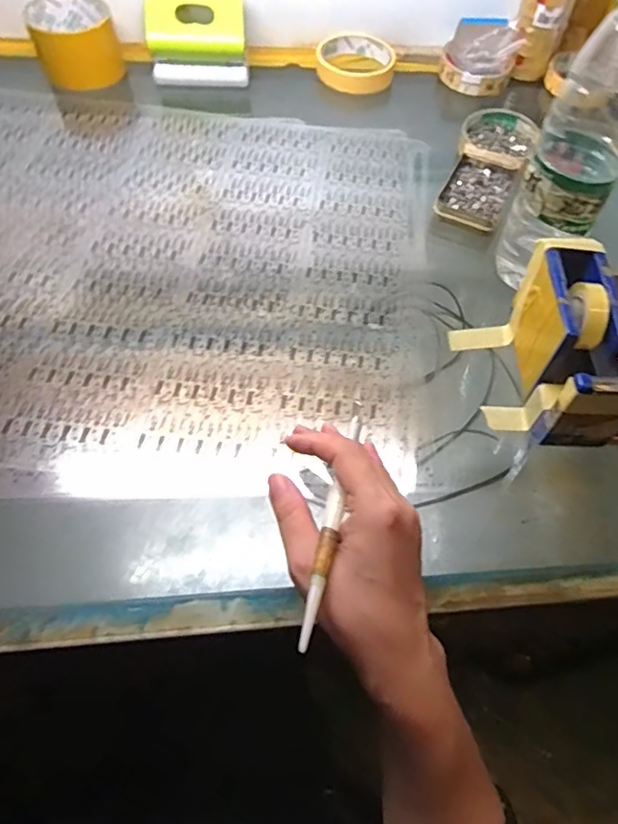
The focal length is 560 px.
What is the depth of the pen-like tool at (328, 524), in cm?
29.7
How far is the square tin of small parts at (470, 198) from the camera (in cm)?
53.6
